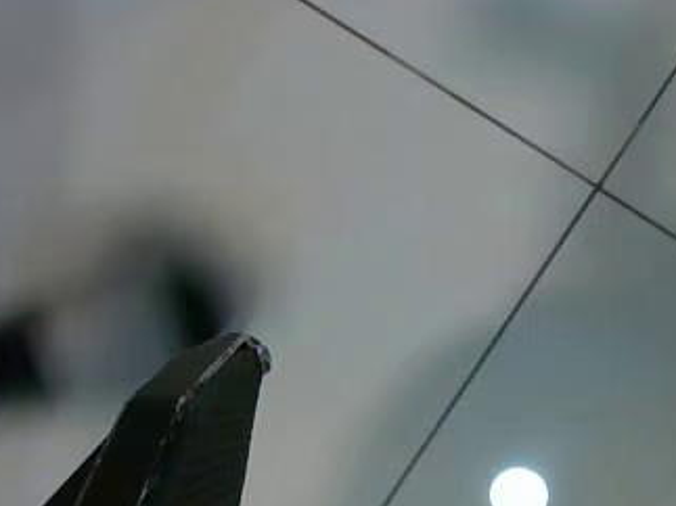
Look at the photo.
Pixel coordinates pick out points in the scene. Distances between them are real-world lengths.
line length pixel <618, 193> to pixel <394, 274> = 7 in
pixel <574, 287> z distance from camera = 25 in
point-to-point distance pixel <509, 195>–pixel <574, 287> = 3 in
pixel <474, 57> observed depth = 24 in
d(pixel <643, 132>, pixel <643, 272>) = 4 in
